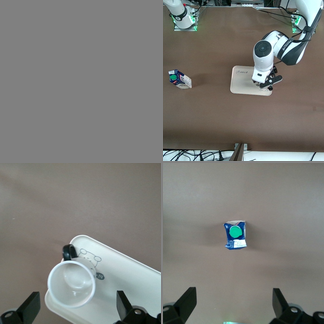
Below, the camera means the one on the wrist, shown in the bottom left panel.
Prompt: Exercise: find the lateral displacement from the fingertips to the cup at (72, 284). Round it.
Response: My estimate is 3 centimeters to the left.

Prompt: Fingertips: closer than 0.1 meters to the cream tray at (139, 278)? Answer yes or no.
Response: no

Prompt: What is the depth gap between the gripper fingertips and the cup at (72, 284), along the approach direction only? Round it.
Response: About 18 centimeters along the axis.

